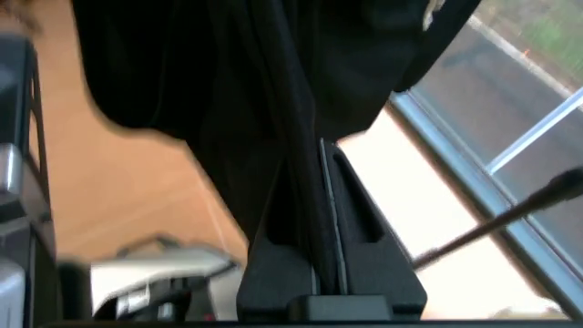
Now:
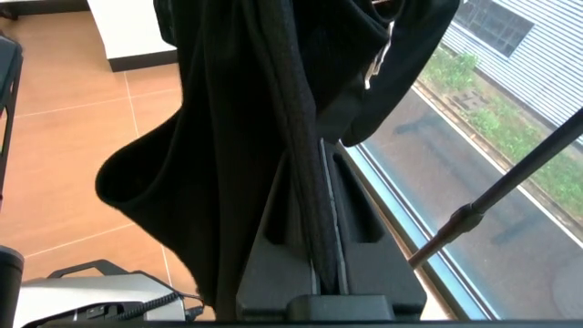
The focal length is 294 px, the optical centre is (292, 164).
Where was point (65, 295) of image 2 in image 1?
[134, 269]
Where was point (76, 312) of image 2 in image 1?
[147, 287]
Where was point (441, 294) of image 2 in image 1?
[503, 240]
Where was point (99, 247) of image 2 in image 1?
[156, 218]
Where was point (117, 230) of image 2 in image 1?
[168, 200]
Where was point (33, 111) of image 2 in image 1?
[67, 91]
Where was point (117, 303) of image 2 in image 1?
[181, 274]
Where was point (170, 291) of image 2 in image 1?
[224, 261]
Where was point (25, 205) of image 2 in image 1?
[81, 184]
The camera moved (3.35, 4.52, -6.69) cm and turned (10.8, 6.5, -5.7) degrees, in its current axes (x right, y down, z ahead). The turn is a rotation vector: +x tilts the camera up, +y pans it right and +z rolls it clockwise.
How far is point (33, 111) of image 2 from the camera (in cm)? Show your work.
Same point in image 1: (67, 91)
Lens distortion: too large to triangulate
Depth ≈ 145.7 cm
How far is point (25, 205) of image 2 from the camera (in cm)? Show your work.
Same point in image 1: (81, 184)
Lens distortion: too large to triangulate
Depth ≈ 115.4 cm
